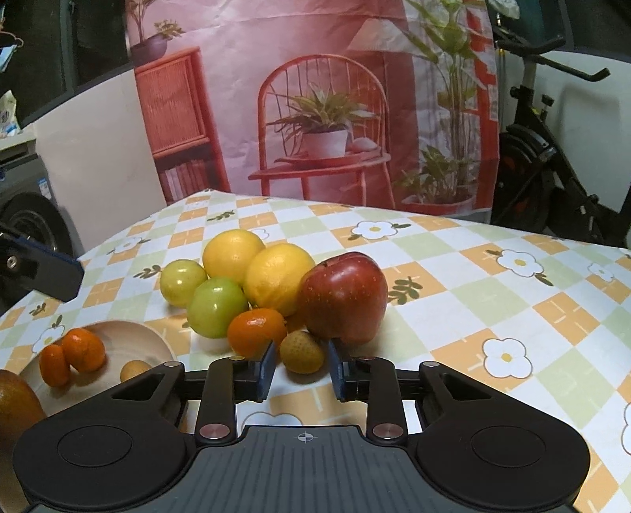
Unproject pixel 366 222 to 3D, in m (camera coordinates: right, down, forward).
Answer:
(0.084, -0.069, 0.374)

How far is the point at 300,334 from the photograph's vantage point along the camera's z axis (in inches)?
7.18

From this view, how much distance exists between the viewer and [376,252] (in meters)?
0.306

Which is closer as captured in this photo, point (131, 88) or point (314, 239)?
point (314, 239)

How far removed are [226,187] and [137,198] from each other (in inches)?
20.43

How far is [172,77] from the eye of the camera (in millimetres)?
634

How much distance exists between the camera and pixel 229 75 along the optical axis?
0.671 meters

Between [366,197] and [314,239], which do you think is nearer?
[314,239]

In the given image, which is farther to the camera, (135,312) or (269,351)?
(135,312)

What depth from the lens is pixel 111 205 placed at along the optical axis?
3.469 feet

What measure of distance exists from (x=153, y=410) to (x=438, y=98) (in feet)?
3.575

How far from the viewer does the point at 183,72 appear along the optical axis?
634mm

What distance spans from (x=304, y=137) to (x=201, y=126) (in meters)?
0.307

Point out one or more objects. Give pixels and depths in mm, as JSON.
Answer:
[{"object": "cream plate", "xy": [130, 339], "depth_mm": 209}, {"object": "brownish little fruit", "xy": [302, 352], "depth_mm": 175}]

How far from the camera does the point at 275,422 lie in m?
0.156

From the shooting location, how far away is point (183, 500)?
1.38 inches

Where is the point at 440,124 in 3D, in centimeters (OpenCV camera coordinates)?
(48.0, -52.3, 84.1)

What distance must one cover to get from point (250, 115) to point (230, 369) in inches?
32.58
